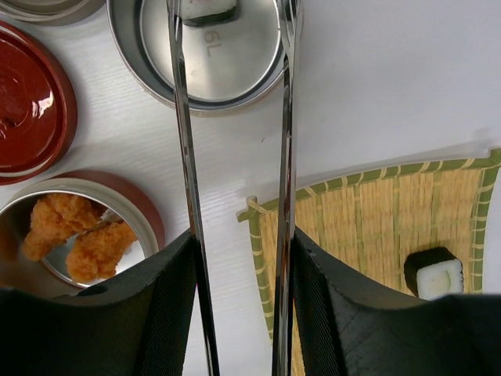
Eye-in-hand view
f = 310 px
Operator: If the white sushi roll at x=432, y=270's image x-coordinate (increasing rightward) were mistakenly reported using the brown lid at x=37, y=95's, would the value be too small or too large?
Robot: too small
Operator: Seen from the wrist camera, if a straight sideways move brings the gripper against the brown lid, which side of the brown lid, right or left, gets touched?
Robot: right
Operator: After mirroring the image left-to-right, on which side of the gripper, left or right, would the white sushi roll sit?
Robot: left
